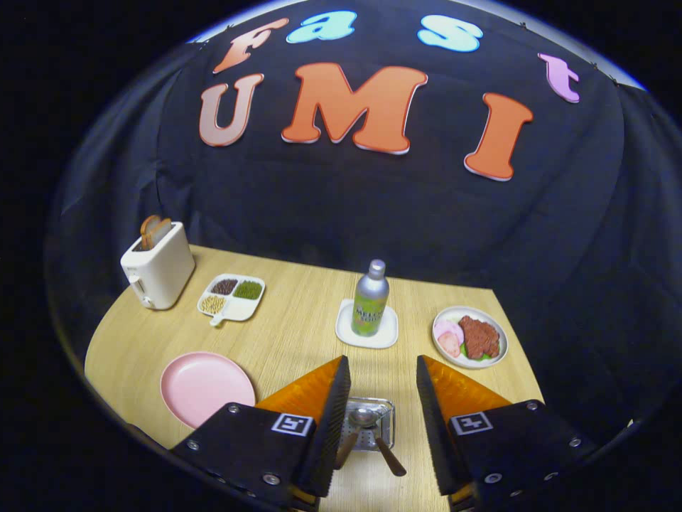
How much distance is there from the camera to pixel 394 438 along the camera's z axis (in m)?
0.254

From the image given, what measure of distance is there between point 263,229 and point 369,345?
572 millimetres

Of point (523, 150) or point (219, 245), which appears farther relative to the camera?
point (219, 245)

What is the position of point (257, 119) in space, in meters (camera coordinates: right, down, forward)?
(-0.281, -0.473, 0.565)

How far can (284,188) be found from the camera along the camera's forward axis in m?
0.678

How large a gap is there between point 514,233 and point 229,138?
3.251 feet

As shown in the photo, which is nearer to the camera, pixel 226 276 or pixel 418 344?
pixel 418 344

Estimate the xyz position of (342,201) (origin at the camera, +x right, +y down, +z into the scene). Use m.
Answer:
(0.001, -0.179, 0.657)

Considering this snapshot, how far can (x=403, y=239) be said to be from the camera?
682 millimetres

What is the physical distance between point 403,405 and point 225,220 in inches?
34.56

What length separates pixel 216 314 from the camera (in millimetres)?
471

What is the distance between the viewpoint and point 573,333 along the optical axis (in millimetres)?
404

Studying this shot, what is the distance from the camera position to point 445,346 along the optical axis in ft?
1.371

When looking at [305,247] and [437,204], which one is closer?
[437,204]

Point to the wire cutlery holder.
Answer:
(369, 425)

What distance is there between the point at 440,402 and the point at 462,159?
0.627 meters

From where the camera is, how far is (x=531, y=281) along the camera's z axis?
611 millimetres

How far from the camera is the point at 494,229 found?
584mm
